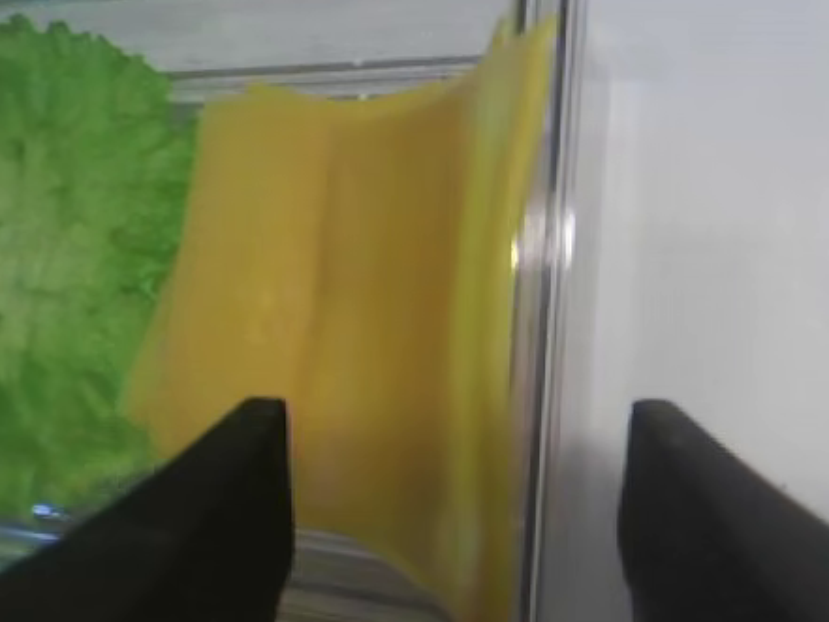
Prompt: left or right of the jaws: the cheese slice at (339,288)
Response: Left.

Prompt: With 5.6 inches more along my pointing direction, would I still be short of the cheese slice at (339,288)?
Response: No.

